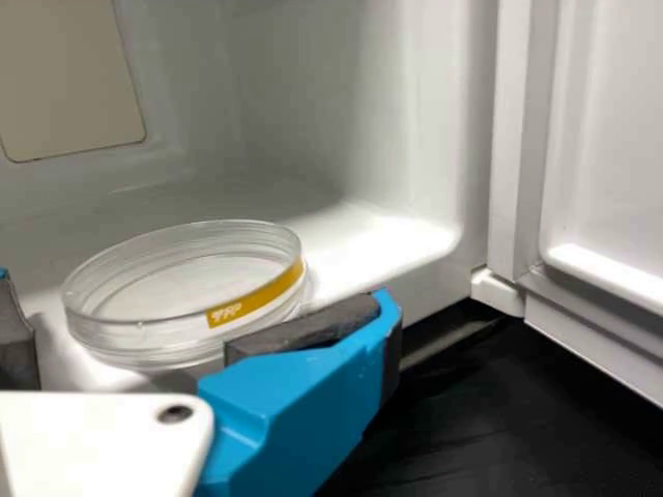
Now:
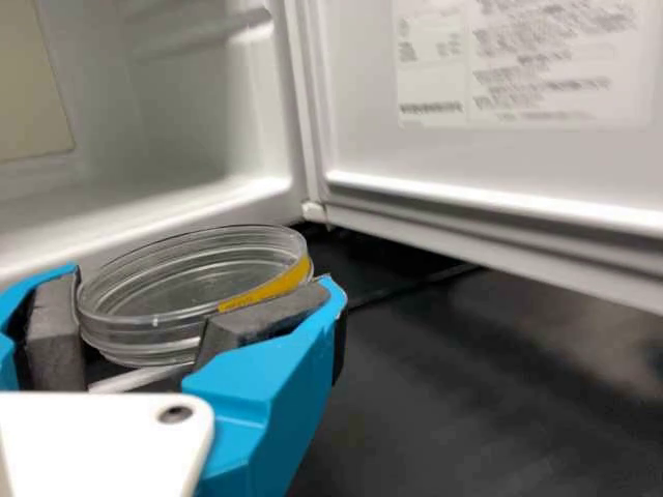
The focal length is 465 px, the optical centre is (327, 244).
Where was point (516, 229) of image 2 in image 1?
out of view
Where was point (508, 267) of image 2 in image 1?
out of view
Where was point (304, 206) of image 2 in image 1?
[474, 278]
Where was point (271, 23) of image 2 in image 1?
out of view
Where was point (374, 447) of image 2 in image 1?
out of view
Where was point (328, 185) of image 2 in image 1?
[545, 268]
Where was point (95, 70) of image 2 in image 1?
[179, 31]
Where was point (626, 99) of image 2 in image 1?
out of view
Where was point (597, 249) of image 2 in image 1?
out of view
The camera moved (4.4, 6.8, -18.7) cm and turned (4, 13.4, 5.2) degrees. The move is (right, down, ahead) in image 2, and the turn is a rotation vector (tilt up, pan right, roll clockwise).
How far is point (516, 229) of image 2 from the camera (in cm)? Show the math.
Same point in image 1: out of view, so can't triangulate
Depth ~ 25.5 cm
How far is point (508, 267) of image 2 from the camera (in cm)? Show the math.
Same point in image 1: out of view, so can't triangulate
Depth ~ 27.0 cm
